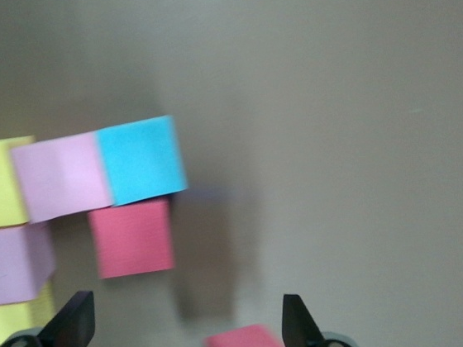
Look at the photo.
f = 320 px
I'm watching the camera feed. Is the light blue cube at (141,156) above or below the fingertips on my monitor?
The light blue cube at (141,156) appears above the fingertips in the frame.
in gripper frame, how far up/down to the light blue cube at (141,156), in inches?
It's 3.2 inches up.
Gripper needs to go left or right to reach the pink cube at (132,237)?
I'd say left.
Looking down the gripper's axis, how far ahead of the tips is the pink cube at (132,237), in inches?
Around 3.9 inches to go.
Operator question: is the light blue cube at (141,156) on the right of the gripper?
Nope
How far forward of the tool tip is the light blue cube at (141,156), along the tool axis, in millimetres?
Close to 93 millimetres.
